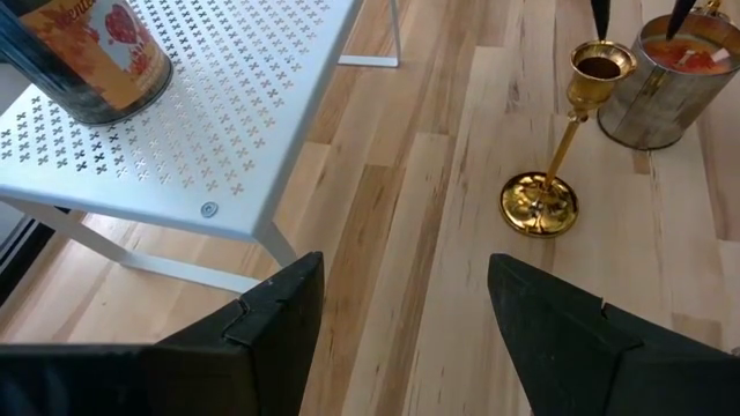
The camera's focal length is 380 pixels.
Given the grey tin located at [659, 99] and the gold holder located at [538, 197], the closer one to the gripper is the gold holder.
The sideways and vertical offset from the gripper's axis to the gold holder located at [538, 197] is 5.3 inches right and 1.8 inches down.
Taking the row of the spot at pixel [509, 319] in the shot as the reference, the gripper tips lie above it.
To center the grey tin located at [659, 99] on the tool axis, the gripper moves 9.1 inches right and 1.5 inches up.
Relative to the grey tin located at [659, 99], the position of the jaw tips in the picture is lower.
